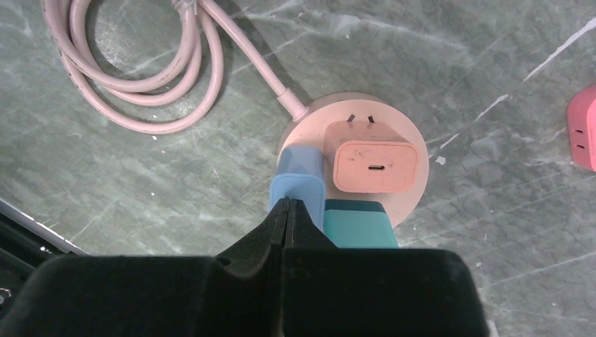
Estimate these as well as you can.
If this photo were flipped left to right, would the blue charger block at (299, 179) appear to the left or right of the pink charger at (582, 105)? right
Which side of the blue charger block at (299, 179), right or left in the camera view, faces away from the pink charger at (582, 105)? left
